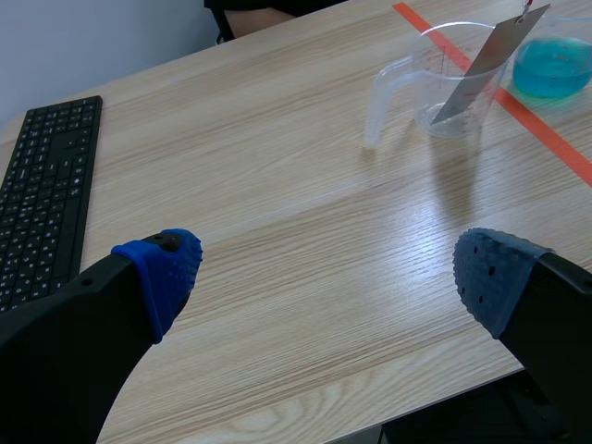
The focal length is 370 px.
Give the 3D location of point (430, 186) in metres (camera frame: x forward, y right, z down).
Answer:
(0.369, 0.134, -0.044)

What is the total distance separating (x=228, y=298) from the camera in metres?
0.341

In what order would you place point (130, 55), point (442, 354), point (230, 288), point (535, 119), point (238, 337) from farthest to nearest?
point (130, 55) → point (535, 119) → point (230, 288) → point (238, 337) → point (442, 354)

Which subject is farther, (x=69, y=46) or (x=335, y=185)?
(x=69, y=46)

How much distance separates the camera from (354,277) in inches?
12.97

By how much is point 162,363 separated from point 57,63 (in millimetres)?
610

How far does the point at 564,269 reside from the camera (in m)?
0.078

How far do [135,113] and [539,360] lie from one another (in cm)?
58.5

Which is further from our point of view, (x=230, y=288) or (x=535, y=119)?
(x=535, y=119)

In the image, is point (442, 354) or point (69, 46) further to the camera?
point (69, 46)

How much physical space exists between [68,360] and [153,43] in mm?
899

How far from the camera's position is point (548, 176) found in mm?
348

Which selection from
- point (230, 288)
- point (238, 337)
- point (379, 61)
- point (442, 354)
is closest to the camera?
point (442, 354)

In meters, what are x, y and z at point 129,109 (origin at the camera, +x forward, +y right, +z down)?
(0.552, -0.260, -0.183)

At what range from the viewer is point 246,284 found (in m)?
0.346

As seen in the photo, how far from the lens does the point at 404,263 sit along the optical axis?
32.8cm

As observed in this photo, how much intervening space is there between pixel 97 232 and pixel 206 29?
2.384 ft

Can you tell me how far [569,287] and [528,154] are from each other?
353 mm

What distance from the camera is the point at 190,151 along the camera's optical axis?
1.542 feet

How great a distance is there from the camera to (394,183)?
1.245 feet

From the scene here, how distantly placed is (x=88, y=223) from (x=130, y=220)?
57 millimetres

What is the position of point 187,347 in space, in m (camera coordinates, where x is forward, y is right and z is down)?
(0.322, -0.099, 0.105)

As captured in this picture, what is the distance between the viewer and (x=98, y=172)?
0.480 meters
